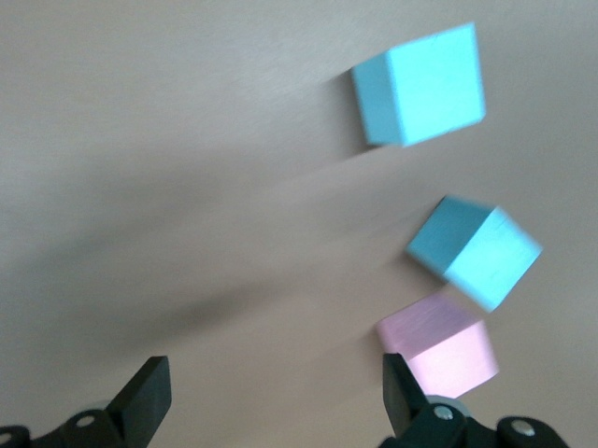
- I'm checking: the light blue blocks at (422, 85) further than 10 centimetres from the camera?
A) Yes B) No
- A
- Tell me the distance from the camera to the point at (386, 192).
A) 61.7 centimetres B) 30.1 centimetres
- B
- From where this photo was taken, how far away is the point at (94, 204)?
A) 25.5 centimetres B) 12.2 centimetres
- A
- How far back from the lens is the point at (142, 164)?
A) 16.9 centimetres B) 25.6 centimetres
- B
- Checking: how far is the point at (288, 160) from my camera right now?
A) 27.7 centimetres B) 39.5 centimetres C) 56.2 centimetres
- A
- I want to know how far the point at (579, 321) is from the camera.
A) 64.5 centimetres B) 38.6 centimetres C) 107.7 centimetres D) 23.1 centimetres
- B
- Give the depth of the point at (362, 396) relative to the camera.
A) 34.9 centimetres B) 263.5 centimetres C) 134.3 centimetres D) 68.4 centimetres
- A
